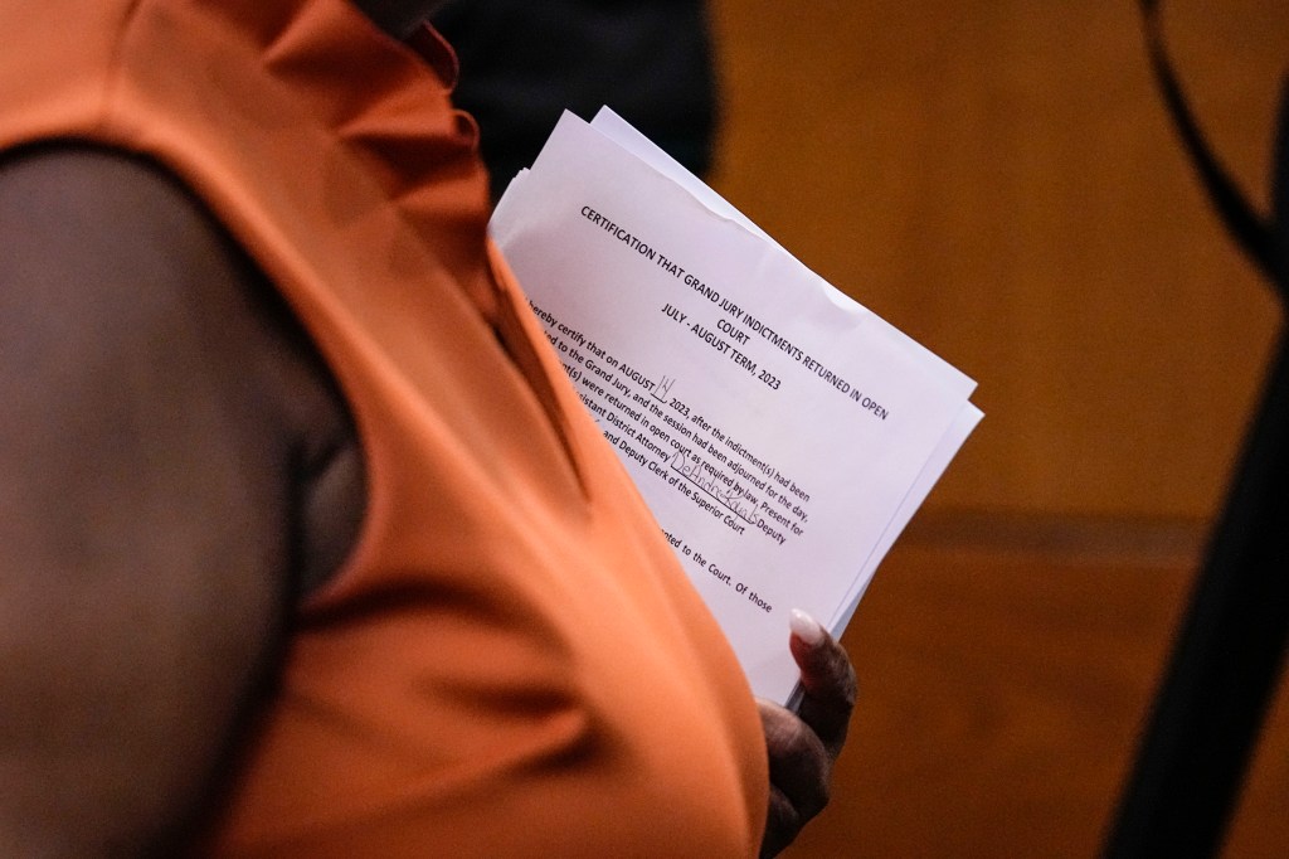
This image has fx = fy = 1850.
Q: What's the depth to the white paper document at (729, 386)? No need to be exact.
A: About 79 centimetres.
